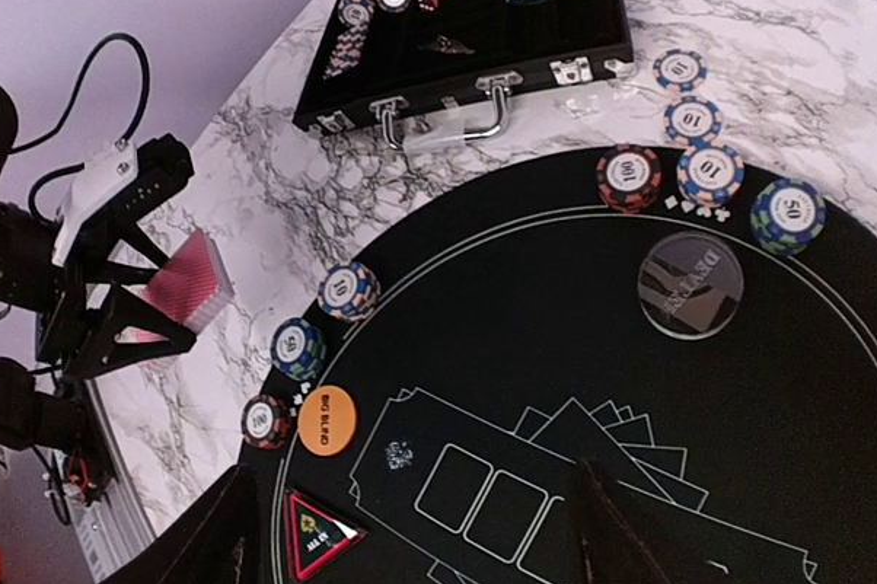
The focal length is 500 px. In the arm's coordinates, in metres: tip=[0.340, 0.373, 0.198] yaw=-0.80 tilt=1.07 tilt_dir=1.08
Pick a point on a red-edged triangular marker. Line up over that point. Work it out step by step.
Red-edged triangular marker: at (318, 535)
Spot straight below the gripper: (580, 489)
Offset right in the picture ≈ -0.167 m
Offset up in the picture ≈ -0.024 m
Picture right, in the arm's axes = (cos(yaw), sin(yaw)) = (cos(-0.80), sin(-0.80)) = (0.697, -0.717)
Picture up, in the arm's axes = (-sin(yaw), cos(yaw)) = (0.717, 0.697)
Move = offset right · picture right + offset up · picture up = -0.167 · (0.697, -0.717) + (-0.024) · (0.717, 0.697) = (-0.134, 0.103) m
Goal = tip + move = (0.340, 0.373) + (-0.134, 0.103) = (0.206, 0.476) m
Length of the move = √((-0.134)² + 0.103²) = 0.169 m
Lined up already (within 0.02 m)? 0.169 ≥ 0.02, so no
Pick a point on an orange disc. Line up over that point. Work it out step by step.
Orange disc: at (327, 421)
Spot straight below the gripper: (580, 489)
Offset right in the picture ≈ -0.162 m
Offset up in the picture ≈ 0.054 m
Picture right, in the arm's axes = (cos(yaw), sin(yaw)) = (cos(-0.80), sin(-0.80)) = (0.697, -0.717)
Picture up, in the arm's axes = (-sin(yaw), cos(yaw)) = (0.717, 0.697)
Move = offset right · picture right + offset up · picture up = -0.162 · (0.697, -0.717) + 0.054 · (0.717, 0.697) = (-0.074, 0.154) m
Goal = tip + move = (0.340, 0.373) + (-0.074, 0.154) = (0.266, 0.527) m
Length of the move = √((-0.074)² + 0.154²) = 0.171 m
Lined up already (within 0.02 m)? 0.171 ≥ 0.02, so no
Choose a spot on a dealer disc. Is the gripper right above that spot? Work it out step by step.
Dealer disc: at (689, 283)
Spot straight below the gripper: (580, 489)
Offset right in the picture ≈ 0.077 m
Offset up in the picture ≈ 0.097 m
Picture right, in the arm's axes = (cos(yaw), sin(yaw)) = (cos(-0.80), sin(-0.80)) = (0.697, -0.717)
Picture up, in the arm's axes = (-sin(yaw), cos(yaw)) = (0.717, 0.697)
Move = offset right · picture right + offset up · picture up = 0.077 · (0.697, -0.717) + 0.097 · (0.717, 0.697) = (0.123, 0.012) m
Goal = tip + move = (0.340, 0.373) + (0.123, 0.012) = (0.463, 0.385) m
Length of the move = √(0.123² + 0.012²) = 0.124 m
Lined up (within 0.02 m)? 0.124 ≥ 0.02, so no
